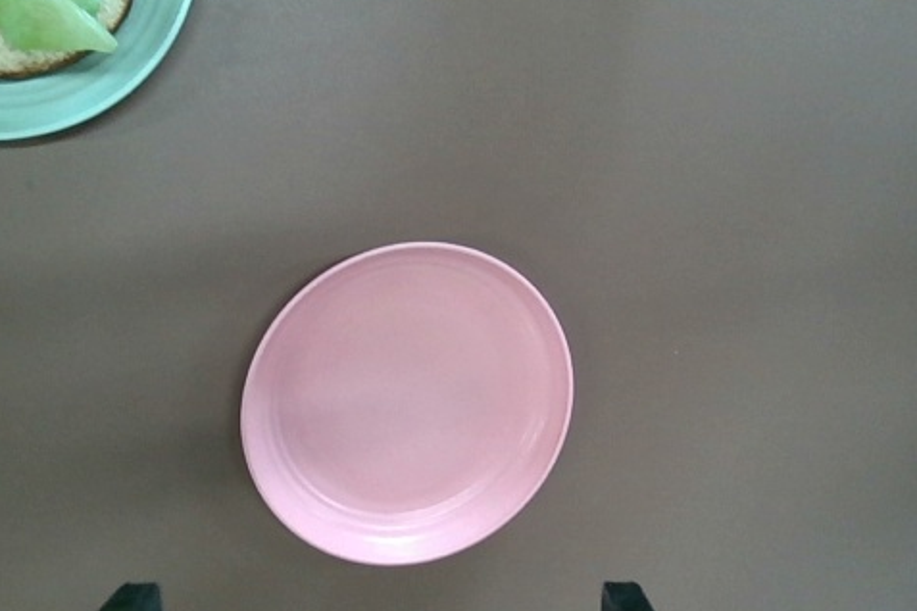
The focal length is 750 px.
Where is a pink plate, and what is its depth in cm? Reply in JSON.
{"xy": [406, 404], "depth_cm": 45.3}
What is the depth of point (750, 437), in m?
0.539
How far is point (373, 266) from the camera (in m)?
0.415
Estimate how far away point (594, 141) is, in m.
0.448
